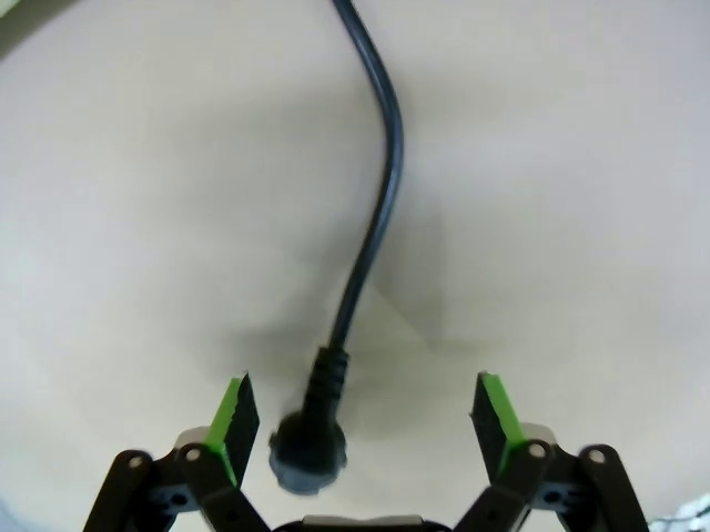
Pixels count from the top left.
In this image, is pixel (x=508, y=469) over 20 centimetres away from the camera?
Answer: No.
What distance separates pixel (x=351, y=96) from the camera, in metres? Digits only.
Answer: 0.14
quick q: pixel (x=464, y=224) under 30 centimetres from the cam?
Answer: Yes.
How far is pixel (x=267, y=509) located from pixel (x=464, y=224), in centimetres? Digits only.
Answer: 20
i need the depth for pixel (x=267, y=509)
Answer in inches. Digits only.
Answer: 9
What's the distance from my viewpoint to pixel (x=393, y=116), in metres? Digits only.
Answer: 0.14
